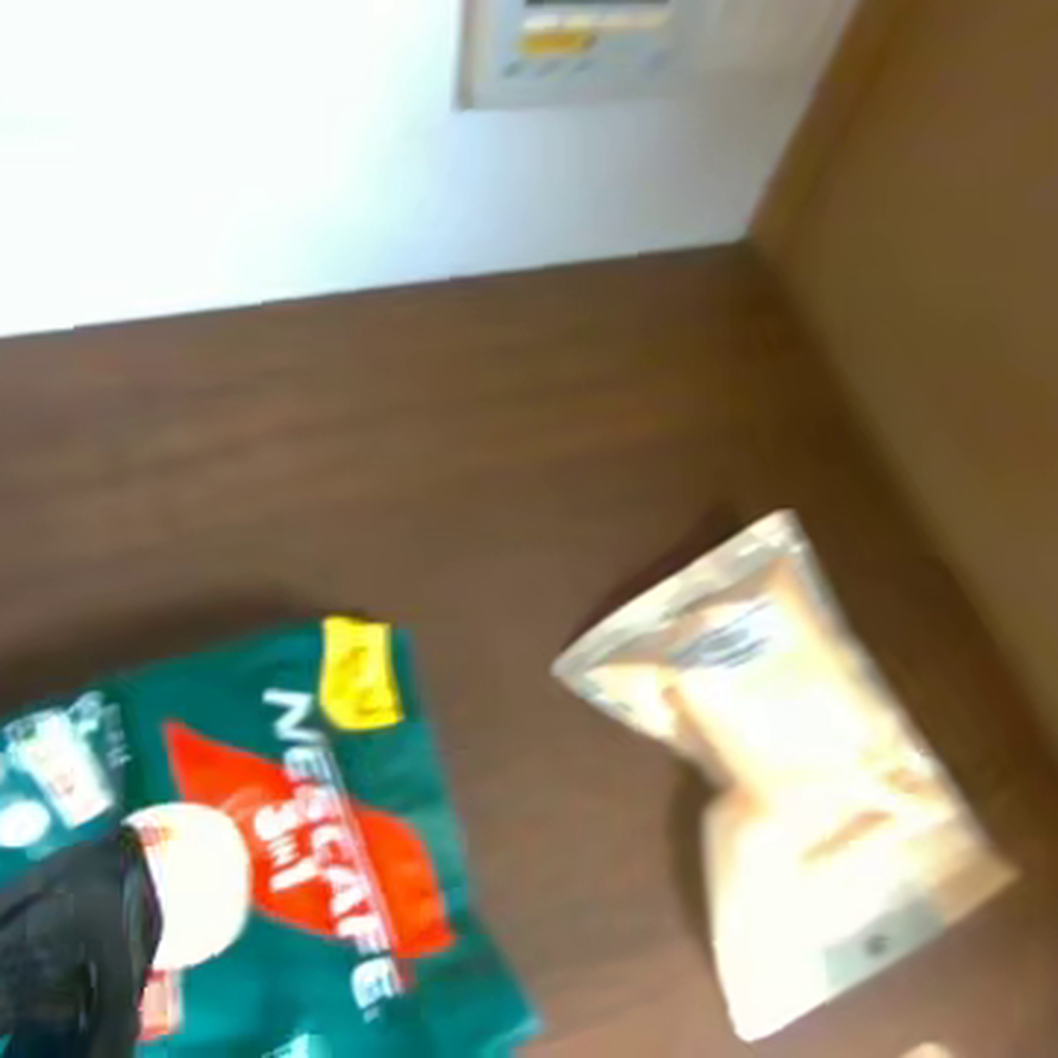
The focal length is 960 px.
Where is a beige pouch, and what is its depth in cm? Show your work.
Pixel: (800, 780)
Opposite edges: (651, 589), (887, 969)
Span in the image = sqrt((887 - 651)^2 + (969 - 589)^2) = 447 px
Real span ≈ 21.9 cm
Depth = focal length * real span / span in the image = 960 * 21.9 / 447 = 47.0 cm
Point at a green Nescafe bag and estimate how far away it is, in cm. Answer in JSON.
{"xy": [227, 839], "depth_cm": 34.5}
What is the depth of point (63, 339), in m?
0.539
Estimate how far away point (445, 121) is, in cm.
51.9
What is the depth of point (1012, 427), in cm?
53.0
